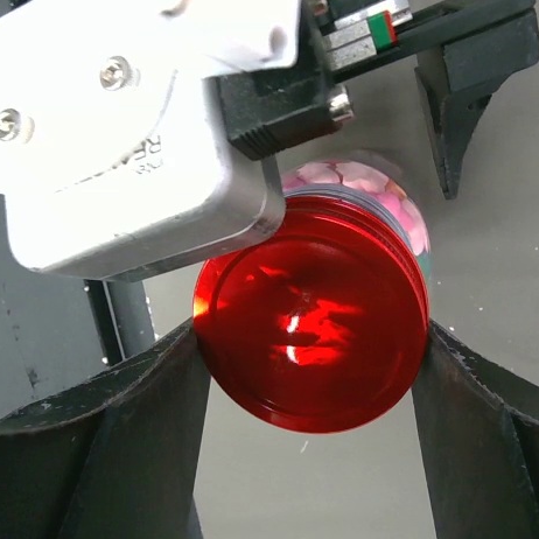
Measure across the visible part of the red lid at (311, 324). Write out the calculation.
Physical size ≈ 6.4 cm
Edge pixels: (227, 391), (408, 249)
Size in pixels = sqrt((408 - 227)^2 + (391 - 249)^2) = 230 px
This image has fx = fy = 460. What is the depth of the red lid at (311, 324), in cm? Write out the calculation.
Distance from the camera = focal length * physical size / size in pixels = 460 * 6.4 / 230 = 12.8 cm
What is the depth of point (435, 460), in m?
0.113
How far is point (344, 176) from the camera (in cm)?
17.7
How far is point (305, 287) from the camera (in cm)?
11.7
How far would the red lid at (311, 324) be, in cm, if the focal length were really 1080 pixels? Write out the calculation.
Distance from the camera = focal length * physical size / size in pixels = 1080 * 6.4 / 230 = 30.1 cm
